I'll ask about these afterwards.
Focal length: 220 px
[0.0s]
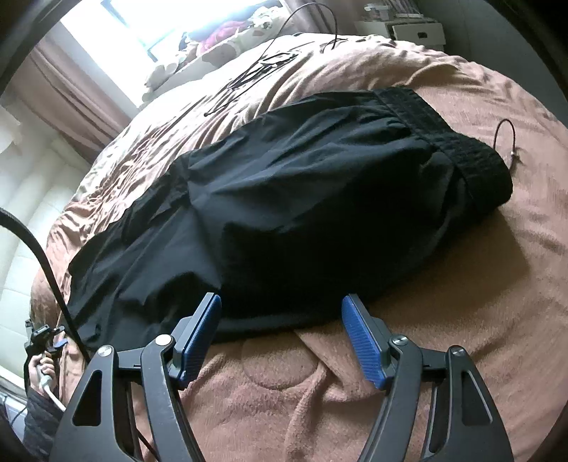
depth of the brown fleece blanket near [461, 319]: 4 inches
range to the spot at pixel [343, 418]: 4 inches
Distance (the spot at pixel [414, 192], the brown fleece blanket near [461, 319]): 3 inches
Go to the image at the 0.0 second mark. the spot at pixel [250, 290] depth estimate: 6 inches
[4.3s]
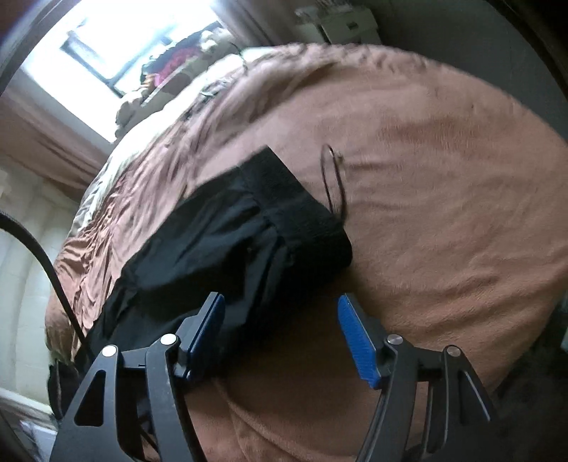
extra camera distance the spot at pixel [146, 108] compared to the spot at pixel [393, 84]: 27 inches
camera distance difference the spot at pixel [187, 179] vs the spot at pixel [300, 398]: 9 inches
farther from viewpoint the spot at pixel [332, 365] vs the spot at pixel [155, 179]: the spot at pixel [155, 179]
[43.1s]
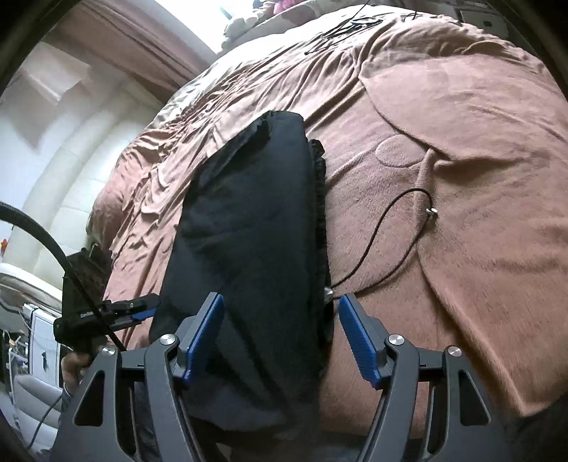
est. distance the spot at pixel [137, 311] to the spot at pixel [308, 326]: 9 inches
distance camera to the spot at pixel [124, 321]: 9 inches
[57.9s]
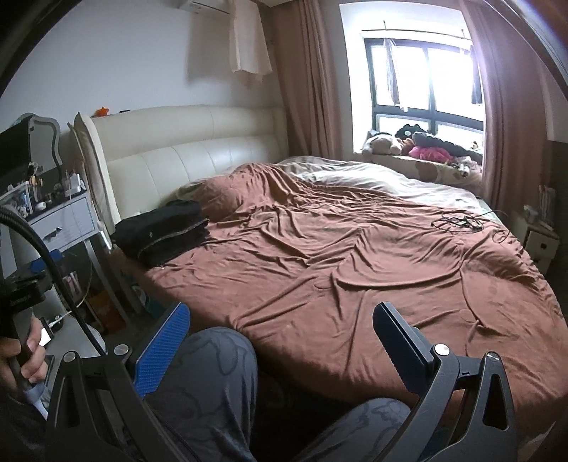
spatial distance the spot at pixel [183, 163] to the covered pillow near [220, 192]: 15 inches
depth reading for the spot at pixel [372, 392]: 10 inches
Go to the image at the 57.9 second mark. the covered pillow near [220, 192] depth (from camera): 36 inches
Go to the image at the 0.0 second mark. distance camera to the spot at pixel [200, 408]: 5 inches
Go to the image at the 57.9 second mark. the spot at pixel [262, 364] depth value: 14 inches
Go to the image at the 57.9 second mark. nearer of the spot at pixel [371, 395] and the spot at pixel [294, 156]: the spot at pixel [371, 395]
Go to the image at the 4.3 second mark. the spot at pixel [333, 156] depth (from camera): 9 inches
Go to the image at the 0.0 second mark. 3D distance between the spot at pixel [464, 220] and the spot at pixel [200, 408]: 9 inches
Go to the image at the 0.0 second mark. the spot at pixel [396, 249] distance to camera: 5 inches
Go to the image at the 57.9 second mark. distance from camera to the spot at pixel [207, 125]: 46 inches
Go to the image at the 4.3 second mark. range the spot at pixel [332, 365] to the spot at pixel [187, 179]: 15 inches
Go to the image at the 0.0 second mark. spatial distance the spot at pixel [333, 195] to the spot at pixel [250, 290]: 3 inches
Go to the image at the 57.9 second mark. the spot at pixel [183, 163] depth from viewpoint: 41 inches
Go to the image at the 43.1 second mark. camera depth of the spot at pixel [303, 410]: 6 inches
